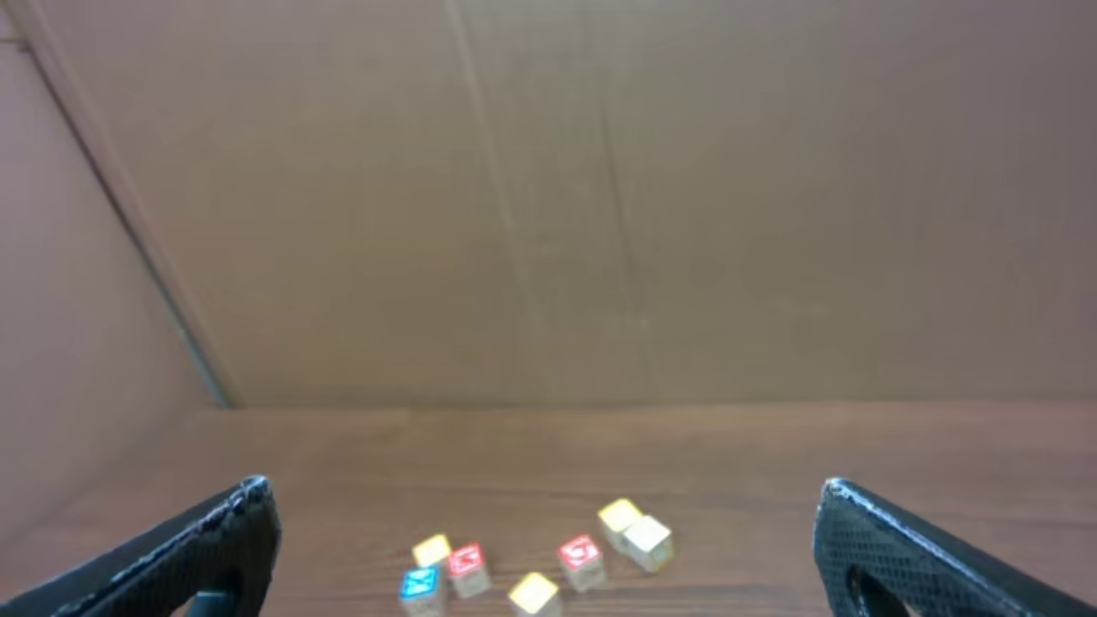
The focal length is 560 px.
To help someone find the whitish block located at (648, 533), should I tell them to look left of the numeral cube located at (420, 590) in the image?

No

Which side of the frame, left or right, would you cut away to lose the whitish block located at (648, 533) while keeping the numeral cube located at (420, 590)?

Right

